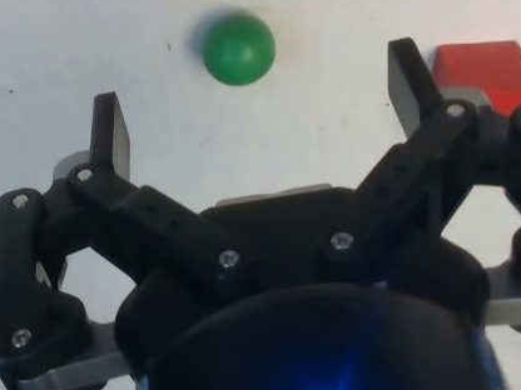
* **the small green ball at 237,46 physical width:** 4cm
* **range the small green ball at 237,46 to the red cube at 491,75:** 15cm
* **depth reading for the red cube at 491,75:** 46cm
